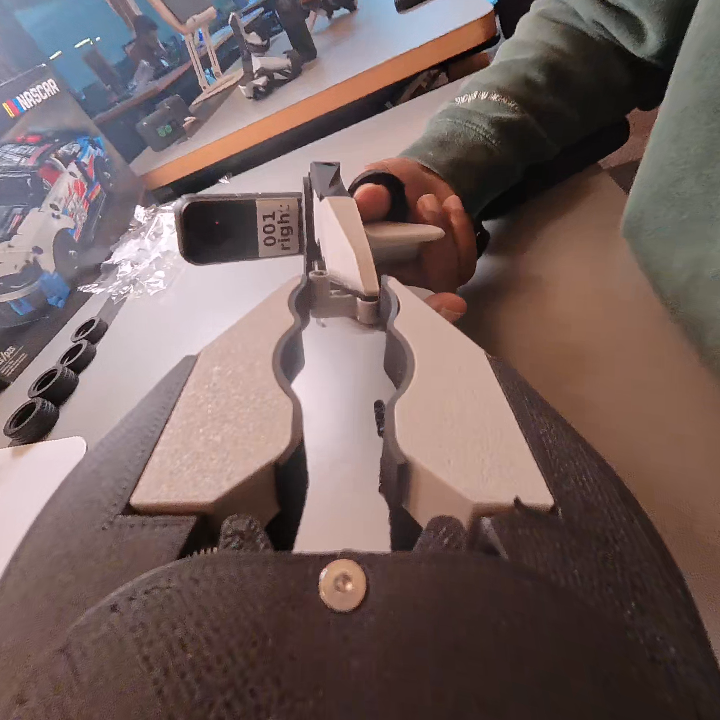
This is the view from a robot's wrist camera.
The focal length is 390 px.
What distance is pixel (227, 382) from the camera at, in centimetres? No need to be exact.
9 cm
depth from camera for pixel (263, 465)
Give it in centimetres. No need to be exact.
7 cm
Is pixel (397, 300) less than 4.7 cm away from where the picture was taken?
No
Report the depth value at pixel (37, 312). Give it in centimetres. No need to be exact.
52 cm
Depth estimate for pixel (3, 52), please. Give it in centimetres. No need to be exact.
49 cm
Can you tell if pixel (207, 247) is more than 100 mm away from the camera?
Yes
